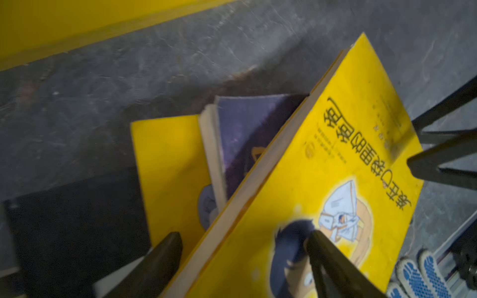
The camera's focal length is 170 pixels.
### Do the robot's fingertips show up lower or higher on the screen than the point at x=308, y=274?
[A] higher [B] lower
[A] higher

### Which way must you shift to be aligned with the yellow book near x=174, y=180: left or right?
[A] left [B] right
[A] left

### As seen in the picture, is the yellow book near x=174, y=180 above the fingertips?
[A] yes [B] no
[A] yes

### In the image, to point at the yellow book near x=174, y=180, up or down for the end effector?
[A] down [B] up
[B] up

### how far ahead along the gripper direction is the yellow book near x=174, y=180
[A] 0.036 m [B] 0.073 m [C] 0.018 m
[C] 0.018 m

